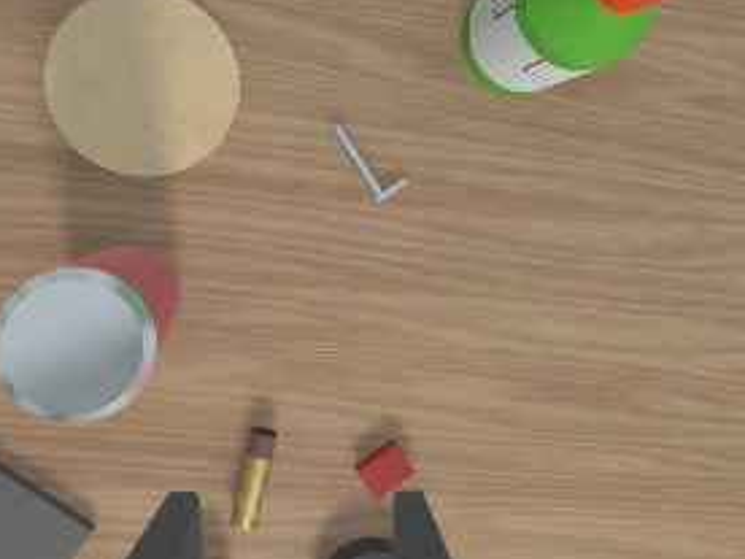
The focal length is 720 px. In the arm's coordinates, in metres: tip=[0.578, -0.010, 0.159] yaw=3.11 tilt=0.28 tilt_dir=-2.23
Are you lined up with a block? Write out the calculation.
Block: at (384, 468)
Where the gripper would land: (252, 318)
Offset right in the image ≈ 0.070 m
Offset up in the image ≈ -0.082 m
Image right, in the arm's axes = (cos(yaw), sin(yaw)) = (cos(3.11), sin(3.11)) = (-1.000, 0.032)
Image up, in the arm's axes = (-sin(yaw), cos(yaw)) = (-0.032, -1.000)
Move = offset right × image right + offset up × image up = 0.070 × (-1.000, 0.032) + (-0.082) × (-0.032, -1.000) = (-0.067, 0.084) m
Target = tip + move = (0.578, -0.010) + (-0.067, 0.084) = (0.511, 0.074) m
Distance to move = √((-0.067)² + 0.084²) = 0.107 m
Lined up (within 0.02 m)? 0.107 ≥ 0.02, so no
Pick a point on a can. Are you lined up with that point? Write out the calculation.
Can: at (85, 333)
Where the gripper would land: (252, 318)
Offset right in the image ≈ -0.059 m
Offset up in the image ≈ 0.017 m, after correcting for the viewing angle (in raw pixels, the point is below the landing spot)
Image right, in the arm's axes = (cos(yaw), sin(yaw)) = (cos(3.11), sin(3.11)) = (-1.000, 0.032)
Image up, in the arm's axes = (-sin(yaw), cos(yaw)) = (-0.032, -1.000)
Move = offset right × image right + offset up × image up = -0.059 × (-1.000, 0.032) + 0.017 × (-0.032, -1.000) = (0.058, -0.019) m
Target = tip + move = (0.578, -0.010) + (0.058, -0.019) = (0.636, -0.029) m
Distance to move = √(0.058² + (-0.019)²) = 0.061 m
Lined up (within 0.02 m)? 0.061 ≥ 0.02, so no
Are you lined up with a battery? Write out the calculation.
Battery: at (252, 479)
Where the gripper would land: (252, 318)
Offset right in the image ≈ -0.001 m
Offset up in the image ≈ -0.081 m
Image right, in the arm's axes = (cos(yaw), sin(yaw)) = (cos(3.11), sin(3.11)) = (-1.000, 0.032)
Image up, in the arm's axes = (-sin(yaw), cos(yaw)) = (-0.032, -1.000)
Move = offset right × image right + offset up × image up = -0.001 × (-1.000, 0.032) + (-0.081) × (-0.032, -1.000) = (0.004, 0.081) m
Target = tip + move = (0.578, -0.010) + (0.004, 0.081) = (0.582, 0.071) m
Distance to move = √(0.004² + 0.081²) = 0.081 m
Lined up (within 0.02 m)? 0.081 ≥ 0.02, so no
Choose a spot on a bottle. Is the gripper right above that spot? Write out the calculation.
Bottle: at (568, 6)
Where the gripper would land: (252, 318)
Offset right in the image ≈ 0.128 m
Offset up in the image ≈ 0.141 m
Image right, in the arm's axes = (cos(yaw), sin(yaw)) = (cos(3.11), sin(3.11)) = (-1.000, 0.032)
Image up, in the arm's axes = (-sin(yaw), cos(yaw)) = (-0.032, -1.000)
Move = offset right × image right + offset up × image up = 0.128 × (-1.000, 0.032) + 0.141 × (-0.032, -1.000) = (-0.133, -0.137) m
Target = tip + move = (0.578, -0.010) + (-0.133, -0.137) = (0.445, -0.147) m
Distance to move = √((-0.133)² + (-0.137)²) = 0.191 m
Lined up (within 0.02 m)? 0.191 ≥ 0.02, so no
